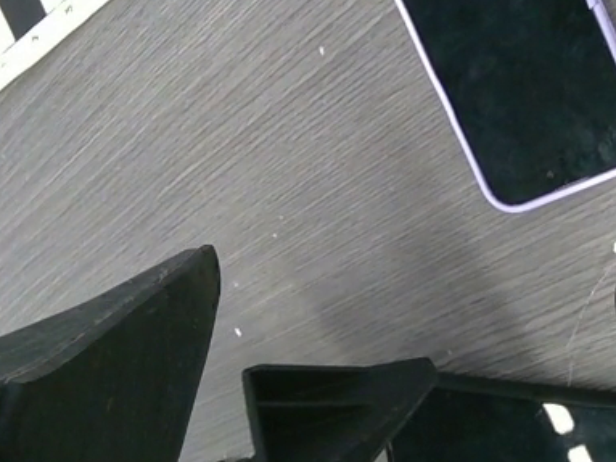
distance from camera to pixel (420, 261) (inches):
13.1
depth to pixel (232, 280) (inches):
16.1
depth gap pixel (113, 271) vs pixel (322, 411) (inches):
7.5
more distant of pixel (480, 111) / pixel (423, 306):
pixel (423, 306)
depth at pixel (399, 258) (inches):
13.3
distance between pixel (322, 411) and pixel (232, 280) (inches):
5.8
